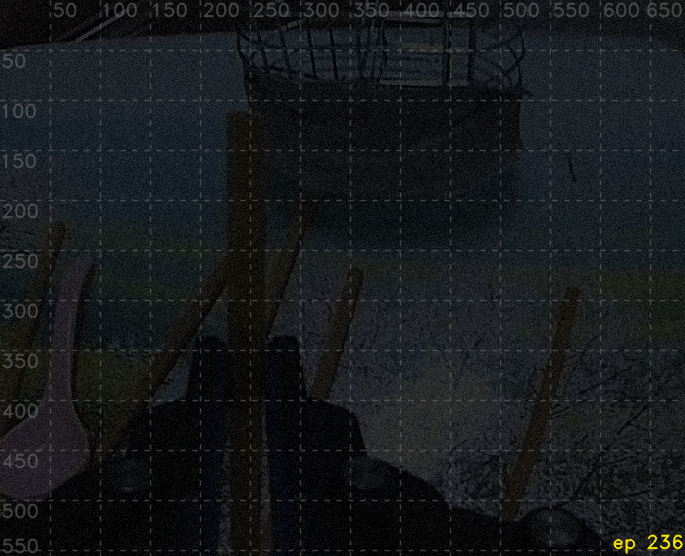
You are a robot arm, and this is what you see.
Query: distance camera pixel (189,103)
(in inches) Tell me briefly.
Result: Its depth is about 15.7 inches.
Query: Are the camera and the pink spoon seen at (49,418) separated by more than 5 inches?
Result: yes
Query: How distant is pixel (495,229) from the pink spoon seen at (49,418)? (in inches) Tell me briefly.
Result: Roughly 9.6 inches.
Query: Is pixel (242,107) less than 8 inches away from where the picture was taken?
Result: no
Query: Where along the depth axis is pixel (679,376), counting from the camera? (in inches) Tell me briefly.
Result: That's 10.5 inches.
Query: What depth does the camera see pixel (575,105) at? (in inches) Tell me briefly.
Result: About 14.5 inches.
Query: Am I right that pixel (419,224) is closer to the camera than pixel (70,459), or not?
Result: no
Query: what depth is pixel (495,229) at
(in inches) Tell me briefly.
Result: I'd say 12.7 inches.
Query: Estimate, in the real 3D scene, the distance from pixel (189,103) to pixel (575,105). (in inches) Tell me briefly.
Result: My estimate is 10.2 inches.
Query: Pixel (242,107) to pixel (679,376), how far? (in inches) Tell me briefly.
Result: Estimated: 12.1 inches.
